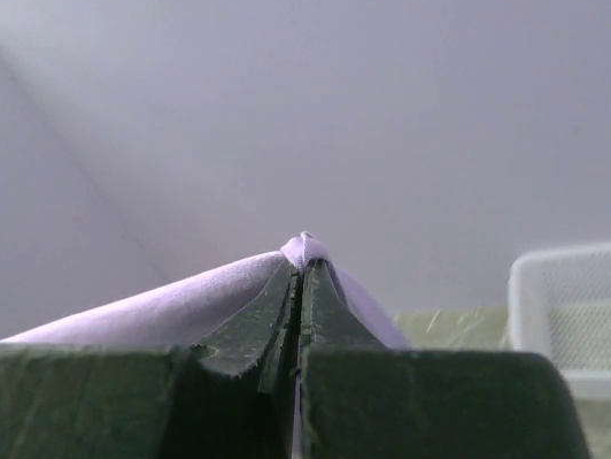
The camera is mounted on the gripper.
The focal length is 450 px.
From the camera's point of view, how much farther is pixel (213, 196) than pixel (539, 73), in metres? 0.351 m
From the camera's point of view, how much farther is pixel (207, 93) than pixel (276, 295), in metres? 0.688 m
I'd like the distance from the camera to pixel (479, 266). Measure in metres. 0.845 m
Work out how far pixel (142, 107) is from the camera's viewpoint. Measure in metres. 0.863 m
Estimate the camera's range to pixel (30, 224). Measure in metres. 0.925 m
